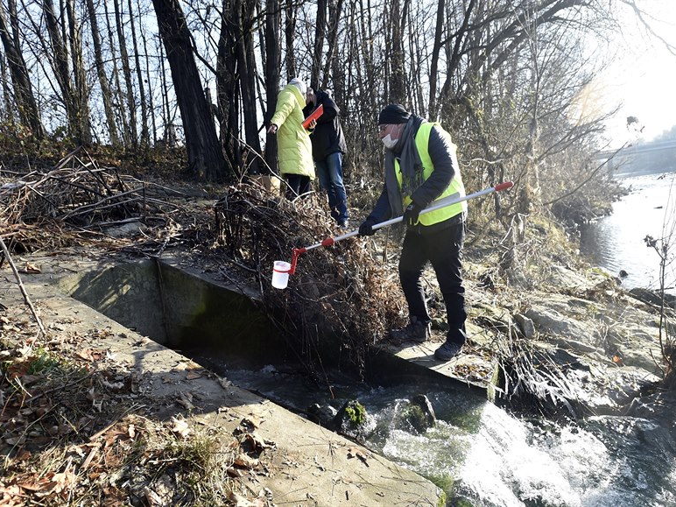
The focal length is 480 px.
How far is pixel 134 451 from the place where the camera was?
2268 mm

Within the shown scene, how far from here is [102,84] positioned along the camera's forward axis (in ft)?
38.2

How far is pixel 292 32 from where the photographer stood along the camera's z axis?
960cm

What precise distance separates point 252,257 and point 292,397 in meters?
1.43

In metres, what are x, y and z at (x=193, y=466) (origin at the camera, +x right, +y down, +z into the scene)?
(-0.66, 0.97, 2.21)

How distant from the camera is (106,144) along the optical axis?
37.8ft

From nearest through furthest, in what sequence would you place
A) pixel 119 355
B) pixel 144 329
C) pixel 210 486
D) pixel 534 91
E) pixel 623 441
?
pixel 210 486 → pixel 119 355 → pixel 623 441 → pixel 144 329 → pixel 534 91

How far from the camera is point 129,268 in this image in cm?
481

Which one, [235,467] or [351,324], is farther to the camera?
[351,324]

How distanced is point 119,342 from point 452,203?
8.66 feet

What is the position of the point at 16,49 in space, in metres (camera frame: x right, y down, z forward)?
(-6.97, -4.42, 10.43)

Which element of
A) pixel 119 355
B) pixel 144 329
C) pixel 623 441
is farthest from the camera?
pixel 144 329

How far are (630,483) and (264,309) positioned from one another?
306cm

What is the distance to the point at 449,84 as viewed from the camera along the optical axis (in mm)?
9302

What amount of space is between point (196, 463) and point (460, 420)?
212cm

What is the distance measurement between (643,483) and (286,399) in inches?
106

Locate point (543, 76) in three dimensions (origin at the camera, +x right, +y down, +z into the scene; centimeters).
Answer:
(386, -333, 917)

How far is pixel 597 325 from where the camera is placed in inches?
239

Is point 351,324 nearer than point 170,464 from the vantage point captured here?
No

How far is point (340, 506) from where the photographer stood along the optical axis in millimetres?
2248

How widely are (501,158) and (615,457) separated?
5846mm

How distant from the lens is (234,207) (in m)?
4.80

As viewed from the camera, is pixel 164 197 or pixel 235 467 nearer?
pixel 235 467
